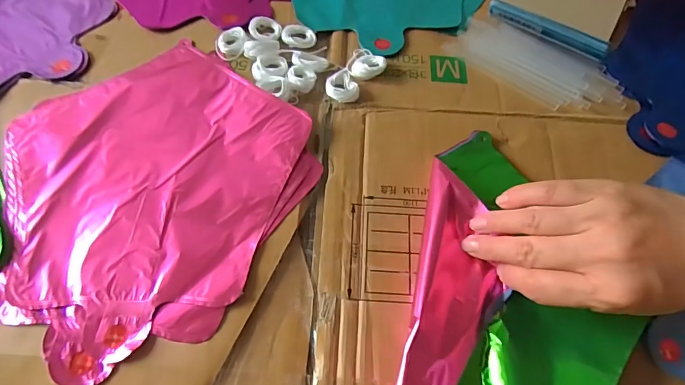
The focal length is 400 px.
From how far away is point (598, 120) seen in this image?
0.35m

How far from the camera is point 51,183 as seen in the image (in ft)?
1.03

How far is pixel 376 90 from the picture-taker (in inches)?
14.07

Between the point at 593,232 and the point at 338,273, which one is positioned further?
the point at 338,273

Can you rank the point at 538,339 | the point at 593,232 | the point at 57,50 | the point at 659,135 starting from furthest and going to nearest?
the point at 57,50 → the point at 659,135 → the point at 538,339 → the point at 593,232

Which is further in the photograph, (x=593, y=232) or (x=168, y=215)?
(x=168, y=215)

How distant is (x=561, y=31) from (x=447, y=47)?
0.342ft

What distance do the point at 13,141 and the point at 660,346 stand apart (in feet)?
1.70

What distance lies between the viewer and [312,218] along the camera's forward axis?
1.017ft

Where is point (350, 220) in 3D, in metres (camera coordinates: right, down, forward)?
(0.006, 0.022, 0.308)

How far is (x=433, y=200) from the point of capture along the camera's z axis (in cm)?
29.8

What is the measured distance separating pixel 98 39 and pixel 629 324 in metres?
0.50

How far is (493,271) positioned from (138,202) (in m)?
0.27

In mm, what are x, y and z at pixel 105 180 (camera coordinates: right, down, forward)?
(-190, -10, 318)

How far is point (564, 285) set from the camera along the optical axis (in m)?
0.22

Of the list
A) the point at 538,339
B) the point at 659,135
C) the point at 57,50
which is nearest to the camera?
the point at 538,339

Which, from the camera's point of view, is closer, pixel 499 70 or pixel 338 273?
pixel 338 273

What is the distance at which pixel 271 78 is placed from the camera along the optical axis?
0.35 metres

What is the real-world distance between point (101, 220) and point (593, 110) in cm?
41.7

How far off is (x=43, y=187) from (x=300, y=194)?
20.2cm

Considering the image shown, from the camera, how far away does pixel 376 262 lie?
294mm

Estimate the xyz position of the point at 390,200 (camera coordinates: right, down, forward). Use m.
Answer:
(0.038, 0.006, 0.315)

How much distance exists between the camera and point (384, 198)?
0.32 metres
